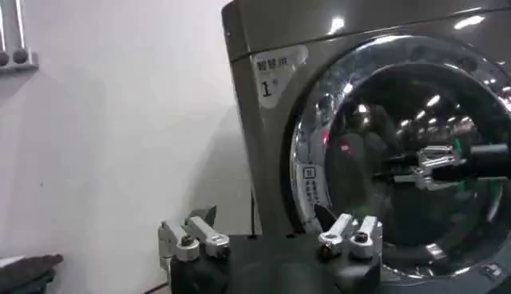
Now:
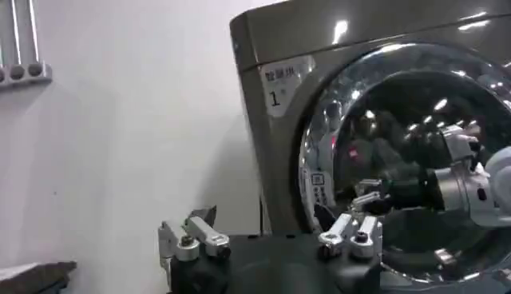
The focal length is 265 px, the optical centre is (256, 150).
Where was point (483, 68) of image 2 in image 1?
[478, 63]
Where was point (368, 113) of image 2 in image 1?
[361, 107]
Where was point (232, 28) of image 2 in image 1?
[224, 15]
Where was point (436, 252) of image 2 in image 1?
[427, 247]
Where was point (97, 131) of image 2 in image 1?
[85, 122]
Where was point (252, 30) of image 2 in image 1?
[244, 18]
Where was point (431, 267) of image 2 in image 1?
[421, 261]
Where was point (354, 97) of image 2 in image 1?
[347, 89]
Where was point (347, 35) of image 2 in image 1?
[342, 25]
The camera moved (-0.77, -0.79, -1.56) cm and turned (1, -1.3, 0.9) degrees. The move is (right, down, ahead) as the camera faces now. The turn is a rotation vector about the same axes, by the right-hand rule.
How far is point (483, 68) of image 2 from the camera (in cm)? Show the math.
Match in image 1: (478, 63)
Lens distortion: small
With the camera's turn undone = (478, 63) rotated by (-1, 1.3, -0.9) degrees = (486, 63)
Shift in y = 63 - 68 = -5 px, too small to triangulate
Depth ≈ 58.1 cm
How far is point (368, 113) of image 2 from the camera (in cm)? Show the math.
Match in image 1: (361, 107)
Lens distortion: small
With the camera's turn undone = (361, 107) rotated by (-1, 1.3, -0.9) degrees = (367, 110)
Shift in y = 110 - 113 = -3 px, too small to triangulate
Depth ≈ 59.1 cm
